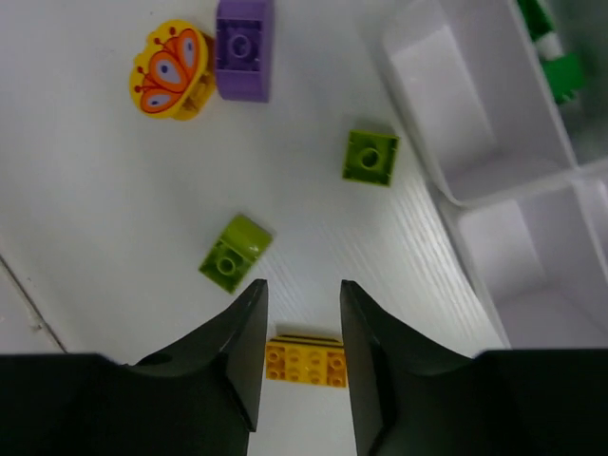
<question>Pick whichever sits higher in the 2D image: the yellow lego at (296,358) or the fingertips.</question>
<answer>In the 2D image, the fingertips appear higher than the yellow lego at (296,358).</answer>
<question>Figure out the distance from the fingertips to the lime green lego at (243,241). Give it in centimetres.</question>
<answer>My estimate: 12.4cm.</answer>
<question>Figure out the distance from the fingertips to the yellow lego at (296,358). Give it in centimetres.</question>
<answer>My estimate: 15.1cm.</answer>
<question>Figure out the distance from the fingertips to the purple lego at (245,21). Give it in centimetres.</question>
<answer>My estimate: 17.2cm.</answer>
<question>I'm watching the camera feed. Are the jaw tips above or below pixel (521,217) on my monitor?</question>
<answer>The jaw tips appear below pixel (521,217) in the image.</answer>
